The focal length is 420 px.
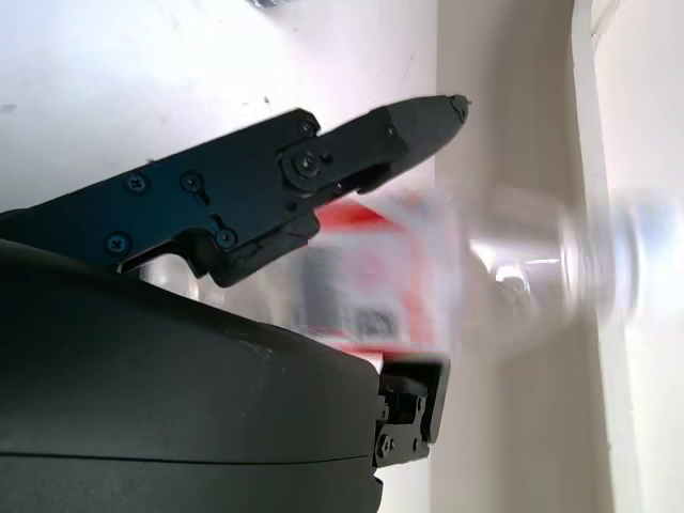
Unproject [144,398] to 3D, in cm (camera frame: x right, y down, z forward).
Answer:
(-2.7, 1.9, 5.5)

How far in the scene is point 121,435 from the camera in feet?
0.173

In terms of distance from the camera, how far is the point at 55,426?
47mm

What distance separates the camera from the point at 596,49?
800mm

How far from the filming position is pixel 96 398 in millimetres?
51

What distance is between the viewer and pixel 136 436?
0.054 meters

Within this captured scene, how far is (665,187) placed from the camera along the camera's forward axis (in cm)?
67.8

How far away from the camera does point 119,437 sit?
0.172ft

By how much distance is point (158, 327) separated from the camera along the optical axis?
0.057 m

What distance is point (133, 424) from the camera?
0.054 meters
